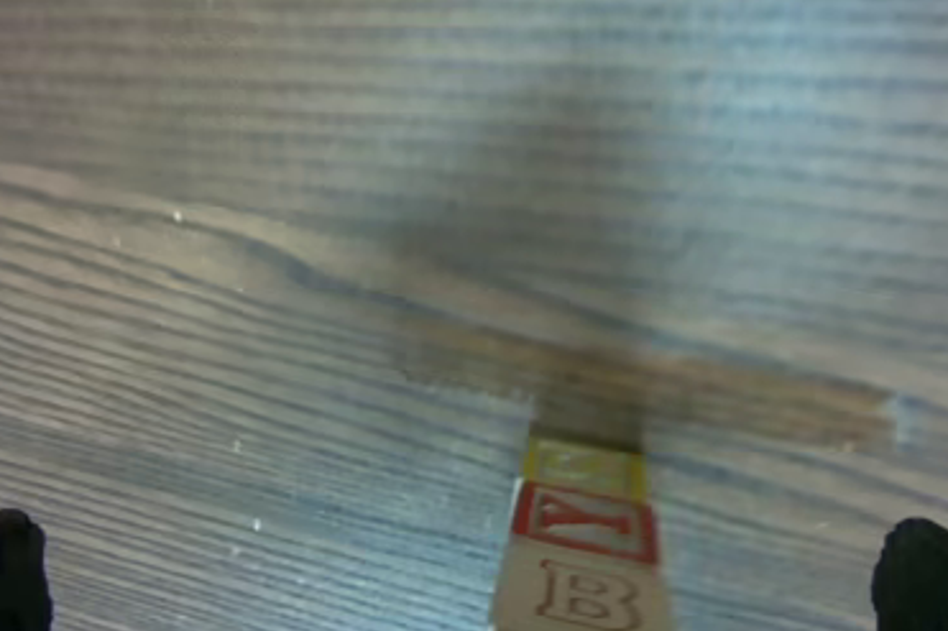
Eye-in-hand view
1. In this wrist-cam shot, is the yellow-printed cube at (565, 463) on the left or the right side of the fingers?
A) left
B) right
B
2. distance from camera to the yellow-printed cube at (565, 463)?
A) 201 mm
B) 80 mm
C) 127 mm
A
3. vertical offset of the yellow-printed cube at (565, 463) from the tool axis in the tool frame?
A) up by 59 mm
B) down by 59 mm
B
